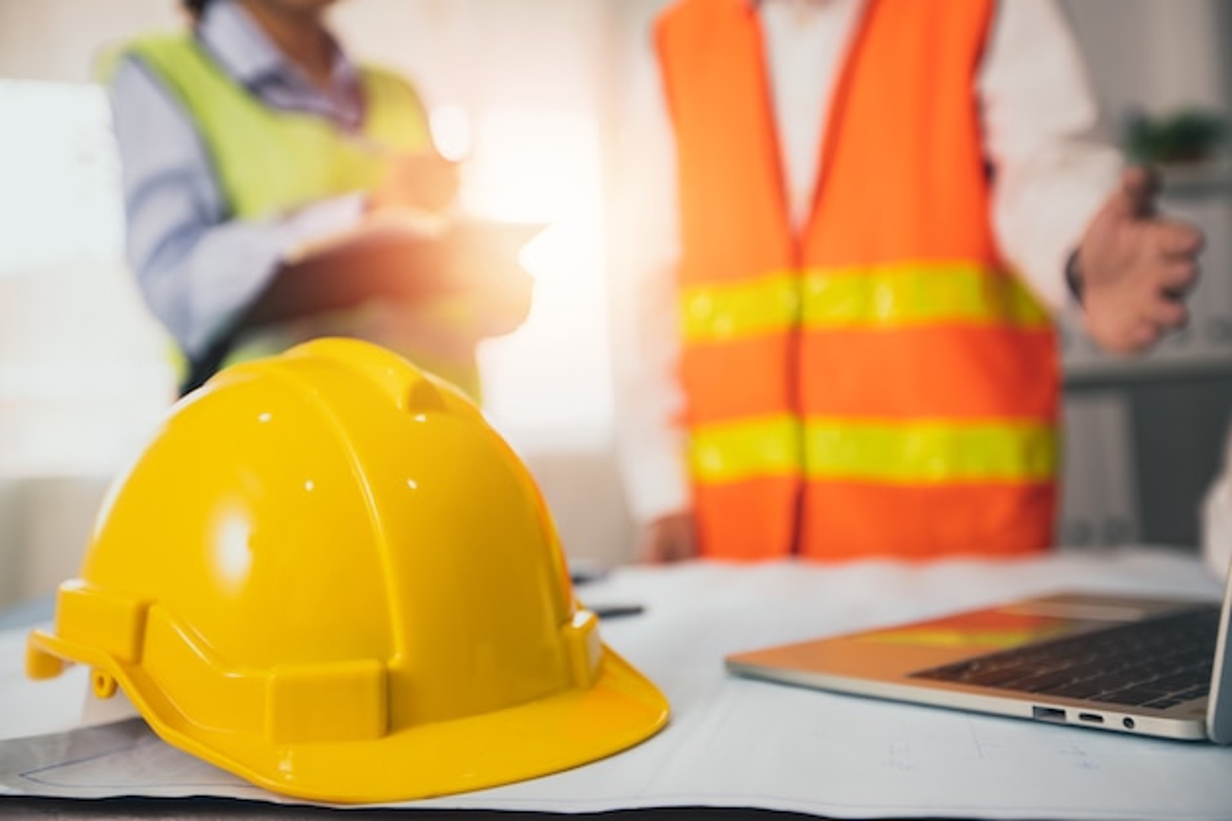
Prompt: Could you estimate how far the laptop keyboard at x=1107, y=662 is from the camera in metres?
Response: 0.819 m

Prompt: Estimate the camera's range to the spot at pixel x=428, y=493. Report lengths in metres.
Response: 0.761 m

Prompt: From where this photo was taken, how far away is the hard hat brim at x=422, y=745 in metres?
Response: 0.721 m

Prompt: Depth of the yellow hard hat at x=341, y=593 from the viewer in metres?
Response: 0.735 m

